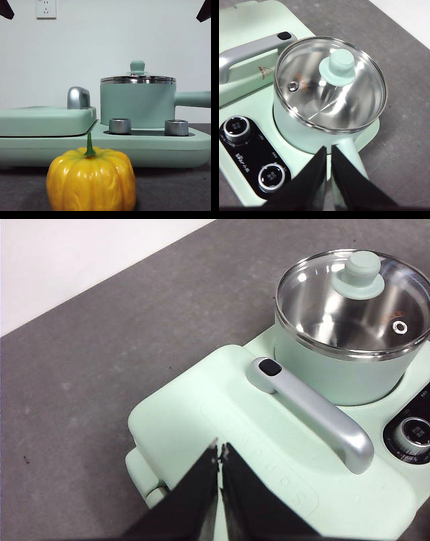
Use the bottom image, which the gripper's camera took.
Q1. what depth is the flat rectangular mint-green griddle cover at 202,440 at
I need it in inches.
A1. 12.0 in

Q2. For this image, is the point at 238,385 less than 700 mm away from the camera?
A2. yes

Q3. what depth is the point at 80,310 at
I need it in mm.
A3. 587 mm

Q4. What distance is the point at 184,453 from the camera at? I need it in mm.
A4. 299 mm

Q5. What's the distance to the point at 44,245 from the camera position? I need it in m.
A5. 0.523 m

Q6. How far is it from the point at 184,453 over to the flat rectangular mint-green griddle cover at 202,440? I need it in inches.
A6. 0.8 in

